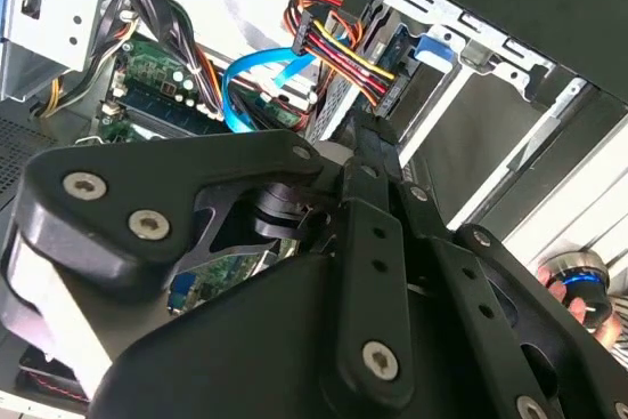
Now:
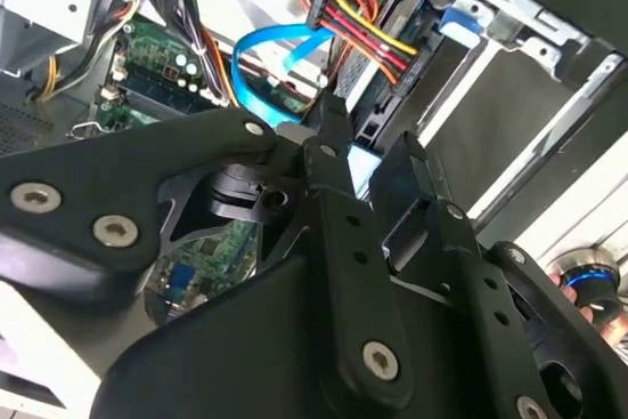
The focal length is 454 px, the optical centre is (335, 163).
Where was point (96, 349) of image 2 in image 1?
on the gripper
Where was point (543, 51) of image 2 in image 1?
[513, 75]
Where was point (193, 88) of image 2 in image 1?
[190, 103]
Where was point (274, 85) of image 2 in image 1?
[267, 100]
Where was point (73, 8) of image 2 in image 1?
[74, 41]
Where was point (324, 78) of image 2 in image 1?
[313, 94]
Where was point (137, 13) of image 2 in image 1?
[135, 32]
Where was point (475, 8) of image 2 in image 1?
[448, 36]
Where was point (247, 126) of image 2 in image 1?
moved
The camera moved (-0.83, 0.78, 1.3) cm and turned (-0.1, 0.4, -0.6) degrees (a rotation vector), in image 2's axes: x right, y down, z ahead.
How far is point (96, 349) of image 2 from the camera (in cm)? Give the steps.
Match in image 1: it moves with the camera, so can't triangulate
Estimated depth ≈ 6.0 cm
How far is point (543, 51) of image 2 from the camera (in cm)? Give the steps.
Match in image 1: (513, 75)
Lens distortion: small
Corrected for the turn = (513, 75) rotated by (0.1, -0.4, 0.6) degrees = (510, 76)
Shift in x = 510 − 543 = -33 px
Pixels from centre = 510 − 335 = 175 px
Depth = (focal length × move right − pixels from centre × move ahead) / shift = (454 × (-0.83) − 175 × 1.3) / (-33) = (-376.82 − 227.5) / (-33) = -604.32 / (-33) = 18.3 cm
